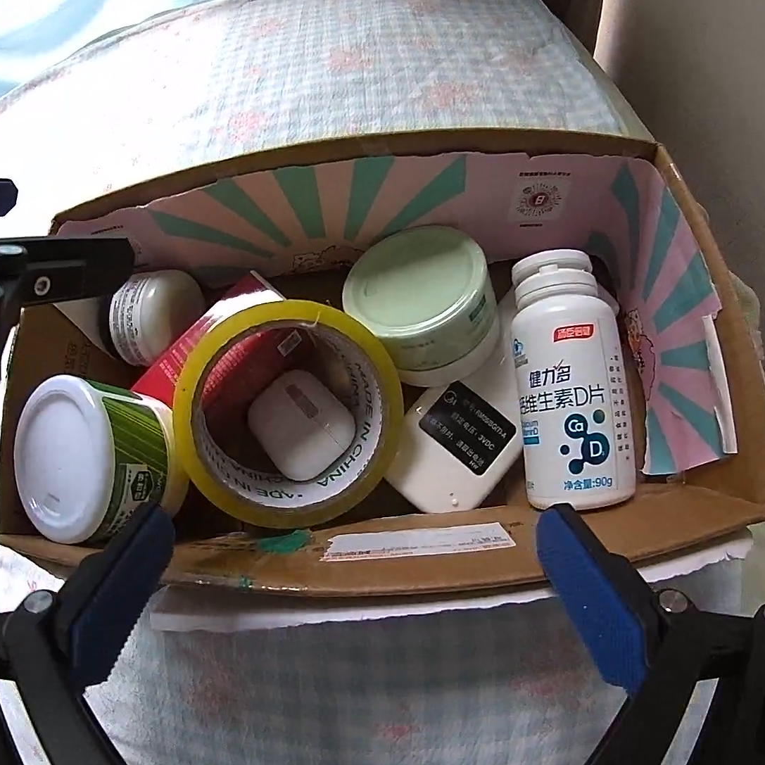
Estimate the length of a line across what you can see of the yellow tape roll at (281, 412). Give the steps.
Real size ≈ 8.8 cm
Edge pixels: (174, 428), (402, 400)
Size in pixels = √((402 - 174)² + (428 - 400)²) = 230 px
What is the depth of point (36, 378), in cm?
16.6
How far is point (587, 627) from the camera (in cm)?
7.3
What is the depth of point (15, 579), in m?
0.218
